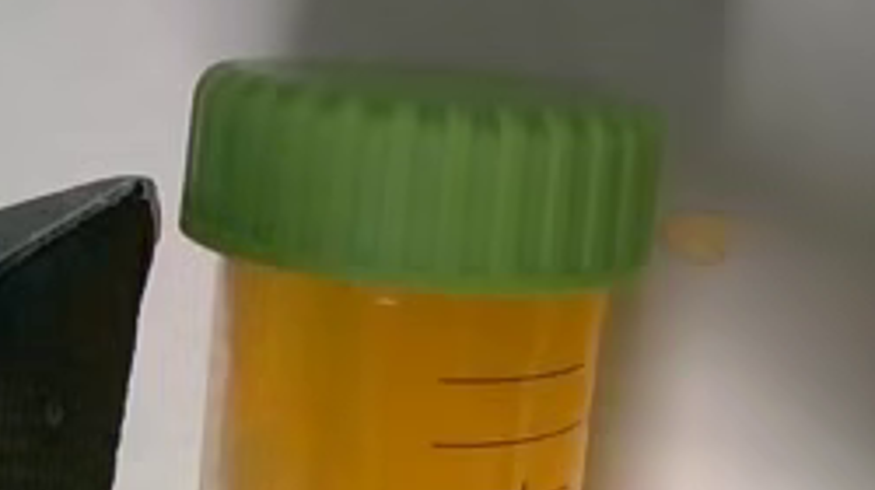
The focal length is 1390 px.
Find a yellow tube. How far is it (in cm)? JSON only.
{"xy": [404, 428], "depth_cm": 9.4}
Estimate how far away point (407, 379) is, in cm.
9.4
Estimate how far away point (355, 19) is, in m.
0.120
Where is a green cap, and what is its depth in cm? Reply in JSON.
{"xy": [341, 169], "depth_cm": 9.2}
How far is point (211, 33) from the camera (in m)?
0.125
